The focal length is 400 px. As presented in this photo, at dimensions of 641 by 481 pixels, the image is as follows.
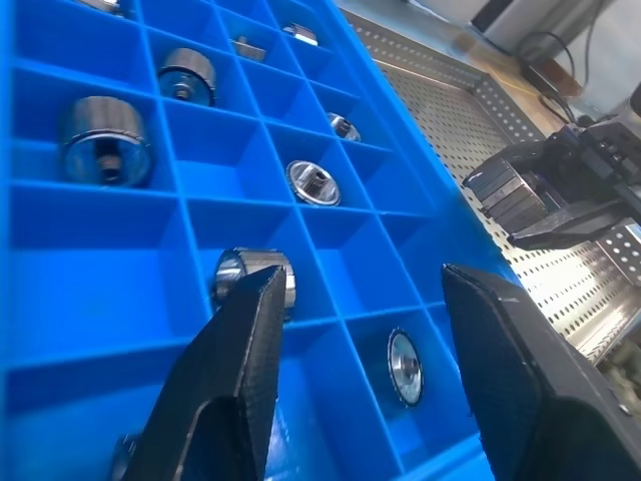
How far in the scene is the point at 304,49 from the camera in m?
0.287

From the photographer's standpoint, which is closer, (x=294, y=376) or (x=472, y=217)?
(x=294, y=376)

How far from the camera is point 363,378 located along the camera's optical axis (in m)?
0.138

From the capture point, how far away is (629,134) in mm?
213

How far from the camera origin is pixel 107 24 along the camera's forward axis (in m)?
0.174

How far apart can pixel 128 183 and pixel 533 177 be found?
221 mm

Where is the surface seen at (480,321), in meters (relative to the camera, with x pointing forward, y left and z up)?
(0.080, -0.033, -0.016)

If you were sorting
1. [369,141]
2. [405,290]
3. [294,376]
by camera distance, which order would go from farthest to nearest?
[369,141]
[405,290]
[294,376]

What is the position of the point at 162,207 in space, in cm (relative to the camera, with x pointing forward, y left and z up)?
(14.0, 5.6, 1.2)

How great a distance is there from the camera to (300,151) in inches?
8.80

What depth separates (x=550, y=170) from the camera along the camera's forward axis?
0.232m

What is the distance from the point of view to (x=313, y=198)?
20.2 centimetres

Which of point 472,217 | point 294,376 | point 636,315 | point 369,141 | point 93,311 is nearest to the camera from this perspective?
point 93,311

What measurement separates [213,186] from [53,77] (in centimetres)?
7.7

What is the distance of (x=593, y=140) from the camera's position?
8.43 inches

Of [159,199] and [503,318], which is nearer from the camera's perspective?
[503,318]

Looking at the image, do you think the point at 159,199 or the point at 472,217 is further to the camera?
the point at 472,217

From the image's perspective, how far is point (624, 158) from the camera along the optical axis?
21.0 centimetres

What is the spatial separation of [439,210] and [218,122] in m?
0.132

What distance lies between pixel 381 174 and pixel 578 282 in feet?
0.967

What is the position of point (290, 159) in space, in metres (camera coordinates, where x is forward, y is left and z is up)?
(0.225, 0.017, 0.047)

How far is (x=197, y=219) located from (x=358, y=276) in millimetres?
90

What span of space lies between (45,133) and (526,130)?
0.631 metres
